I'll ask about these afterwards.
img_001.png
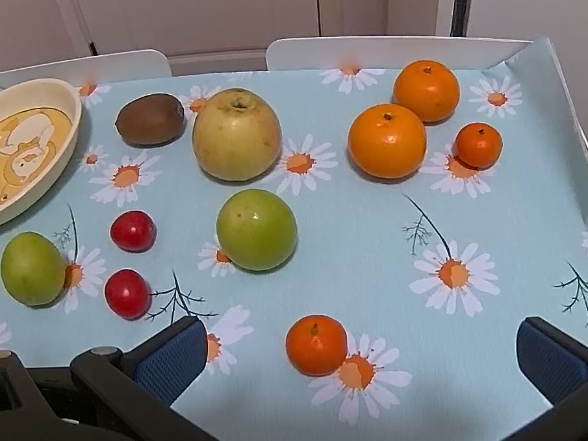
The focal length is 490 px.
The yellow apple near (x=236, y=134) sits 347 mm from the camera.
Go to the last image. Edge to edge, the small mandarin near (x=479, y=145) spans 38 mm.
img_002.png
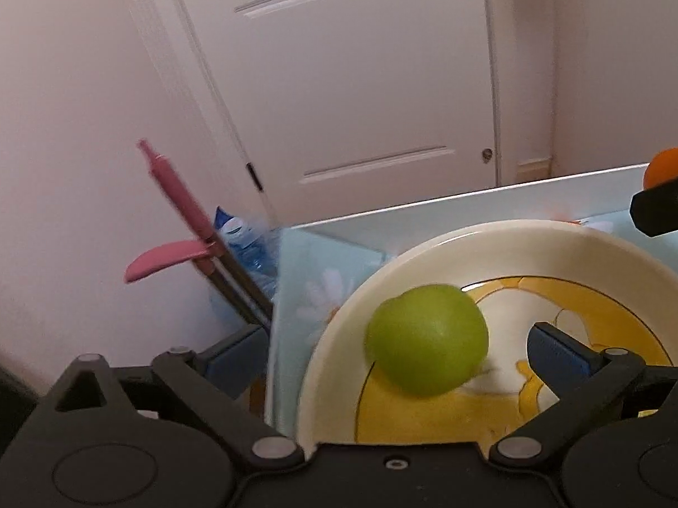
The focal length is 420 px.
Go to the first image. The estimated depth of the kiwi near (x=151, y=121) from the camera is 396 mm.
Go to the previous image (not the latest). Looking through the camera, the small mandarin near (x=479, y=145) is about 377 mm away.
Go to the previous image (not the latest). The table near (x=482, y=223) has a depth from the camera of 358 mm.
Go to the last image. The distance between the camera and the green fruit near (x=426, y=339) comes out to 170 mm.
